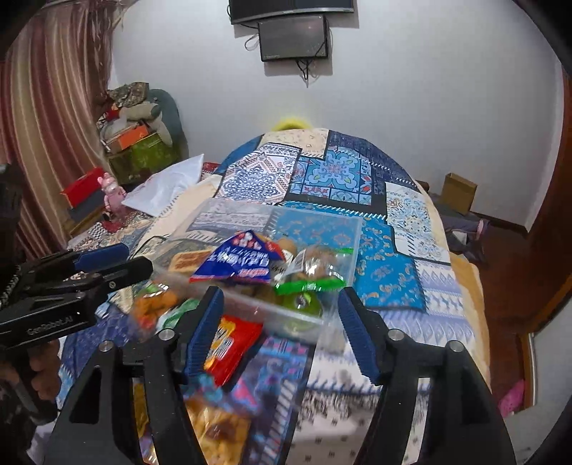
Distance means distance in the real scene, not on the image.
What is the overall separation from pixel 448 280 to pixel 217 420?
0.367 meters

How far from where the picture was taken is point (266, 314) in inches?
8.38

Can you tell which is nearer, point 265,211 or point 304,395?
point 304,395

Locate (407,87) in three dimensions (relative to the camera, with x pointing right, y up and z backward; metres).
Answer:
(0.735, 0.861, -0.895)

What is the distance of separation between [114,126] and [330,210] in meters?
1.626

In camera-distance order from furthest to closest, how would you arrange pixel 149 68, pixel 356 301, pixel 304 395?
1. pixel 149 68
2. pixel 304 395
3. pixel 356 301

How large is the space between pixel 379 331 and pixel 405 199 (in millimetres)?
479

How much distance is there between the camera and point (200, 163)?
937 millimetres

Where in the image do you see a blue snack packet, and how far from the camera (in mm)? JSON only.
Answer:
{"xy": [236, 265], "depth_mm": 238}

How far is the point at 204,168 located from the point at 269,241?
2.722 feet

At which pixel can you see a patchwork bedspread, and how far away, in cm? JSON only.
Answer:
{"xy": [358, 172], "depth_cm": 51.2}

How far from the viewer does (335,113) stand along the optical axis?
3.831 ft

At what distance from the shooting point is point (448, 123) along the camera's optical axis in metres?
0.921

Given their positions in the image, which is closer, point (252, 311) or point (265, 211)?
point (252, 311)

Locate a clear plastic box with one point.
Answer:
(322, 222)

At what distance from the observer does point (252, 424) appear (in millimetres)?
160

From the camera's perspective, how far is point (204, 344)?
0.083 m

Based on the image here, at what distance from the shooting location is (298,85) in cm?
111.0

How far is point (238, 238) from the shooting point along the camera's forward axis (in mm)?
254

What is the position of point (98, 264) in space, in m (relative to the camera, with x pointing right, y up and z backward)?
(-0.166, -0.024, -0.152)
